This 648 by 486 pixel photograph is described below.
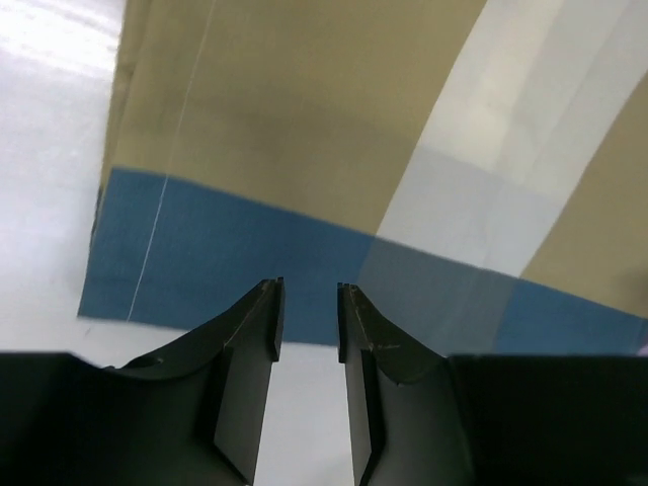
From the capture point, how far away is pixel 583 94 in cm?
25.2

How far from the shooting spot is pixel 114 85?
168 millimetres

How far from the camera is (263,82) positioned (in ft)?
0.613

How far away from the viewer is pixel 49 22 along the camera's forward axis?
152 mm

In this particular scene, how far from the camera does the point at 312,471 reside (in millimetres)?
346

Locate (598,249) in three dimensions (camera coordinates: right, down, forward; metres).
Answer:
(0.231, 0.002, 0.331)

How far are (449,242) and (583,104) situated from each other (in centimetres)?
12.4

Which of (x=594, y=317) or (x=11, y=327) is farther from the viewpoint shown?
(x=594, y=317)

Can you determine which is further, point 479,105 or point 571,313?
point 571,313

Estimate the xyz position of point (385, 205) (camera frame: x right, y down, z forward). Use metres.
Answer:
(0.037, -0.025, 0.241)

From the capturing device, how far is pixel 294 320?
0.846 feet

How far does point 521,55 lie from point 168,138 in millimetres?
199

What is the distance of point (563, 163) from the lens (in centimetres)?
27.4

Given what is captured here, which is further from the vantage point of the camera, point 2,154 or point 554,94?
point 554,94

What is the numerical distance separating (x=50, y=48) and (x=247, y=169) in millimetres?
93

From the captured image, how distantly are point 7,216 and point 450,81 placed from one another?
0.229 m

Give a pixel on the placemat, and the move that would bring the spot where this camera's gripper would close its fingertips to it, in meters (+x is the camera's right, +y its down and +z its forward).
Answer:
(304, 122), offset (-0.004, -0.080, 0.053)

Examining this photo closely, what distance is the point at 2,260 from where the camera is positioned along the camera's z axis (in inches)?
7.29
